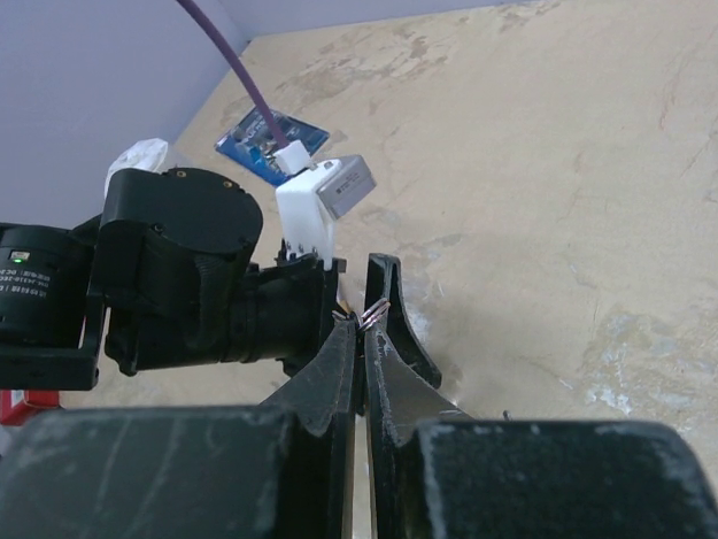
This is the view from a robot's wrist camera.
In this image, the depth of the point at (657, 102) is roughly 16.7 inches.
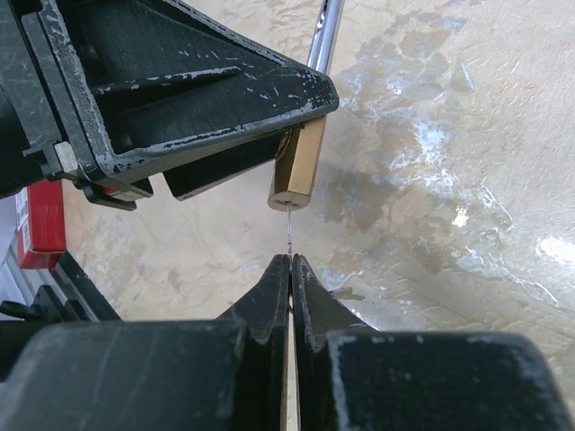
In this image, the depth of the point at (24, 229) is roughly 18.3 inches.
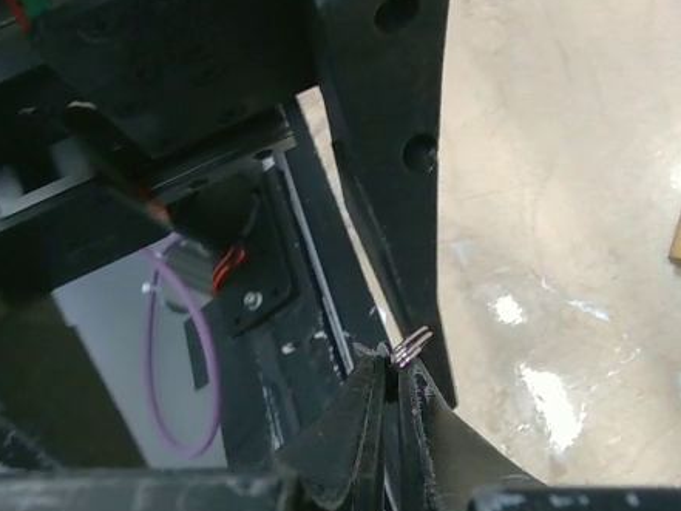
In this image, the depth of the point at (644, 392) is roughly 11.1 inches.
